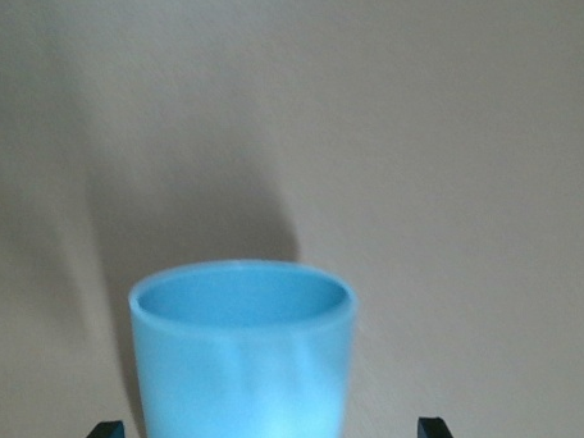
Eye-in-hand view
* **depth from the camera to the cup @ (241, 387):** 15.2 cm
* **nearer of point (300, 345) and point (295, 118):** point (300, 345)
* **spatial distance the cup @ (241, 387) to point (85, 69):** 12.7 cm
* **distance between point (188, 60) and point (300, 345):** 11.3 cm
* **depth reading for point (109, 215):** 19.1 cm
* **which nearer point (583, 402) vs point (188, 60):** point (188, 60)
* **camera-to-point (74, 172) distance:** 18.7 cm
